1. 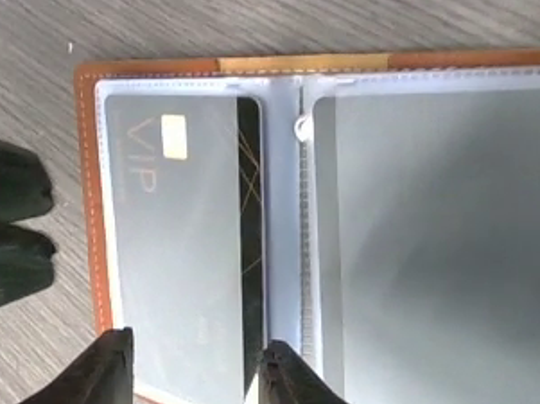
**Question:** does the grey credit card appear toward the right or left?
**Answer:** left

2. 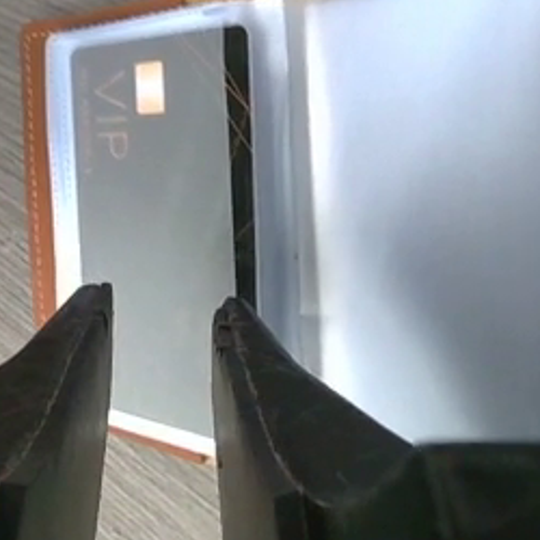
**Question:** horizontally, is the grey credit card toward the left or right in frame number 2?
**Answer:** left

